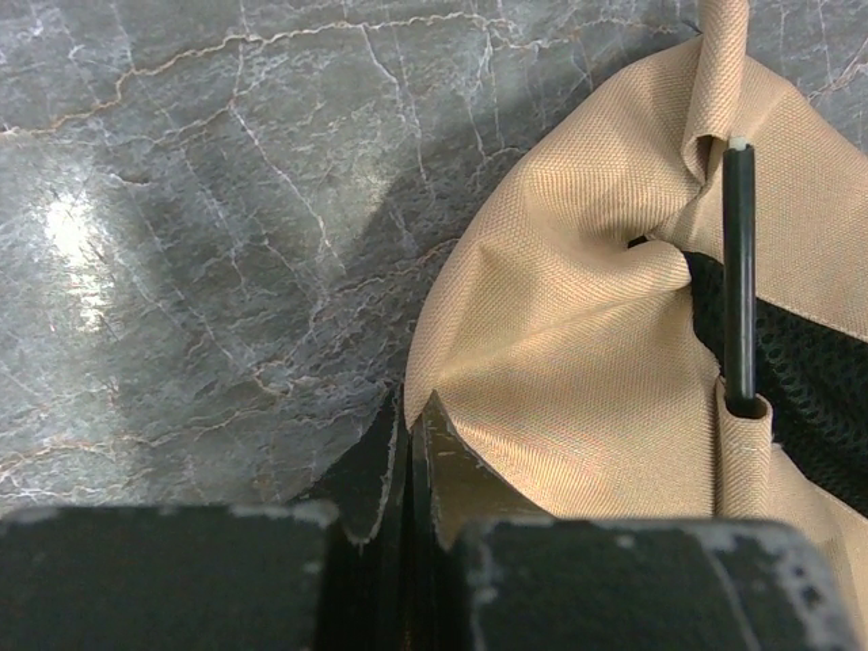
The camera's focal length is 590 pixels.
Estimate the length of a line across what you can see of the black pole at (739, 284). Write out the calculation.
True size ≈ 6.7 cm
Endpoints: (735, 138), (744, 416)
Size in the image = √((744 − 735)² + (416 − 138)²) = 278 px
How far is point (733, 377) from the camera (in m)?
0.14
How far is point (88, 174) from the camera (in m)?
0.11
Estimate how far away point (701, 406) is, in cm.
15.6
